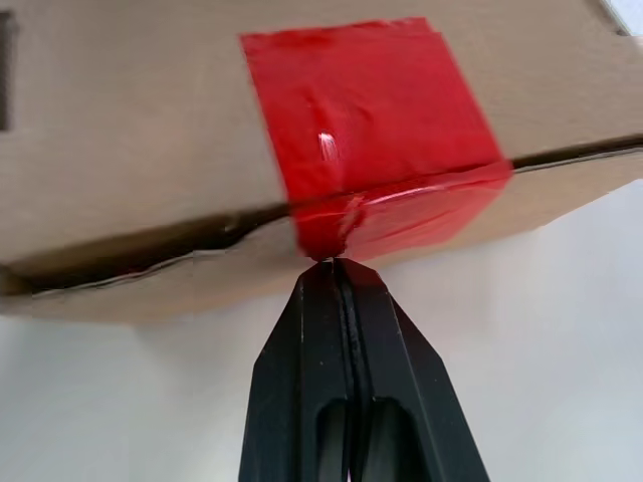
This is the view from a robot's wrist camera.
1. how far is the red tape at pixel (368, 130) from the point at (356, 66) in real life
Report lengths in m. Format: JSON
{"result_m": 0.017}
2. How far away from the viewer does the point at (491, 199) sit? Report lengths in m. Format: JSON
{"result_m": 0.089}
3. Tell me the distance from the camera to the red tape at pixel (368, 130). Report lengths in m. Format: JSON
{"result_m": 0.078}
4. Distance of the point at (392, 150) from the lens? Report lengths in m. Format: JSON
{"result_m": 0.076}
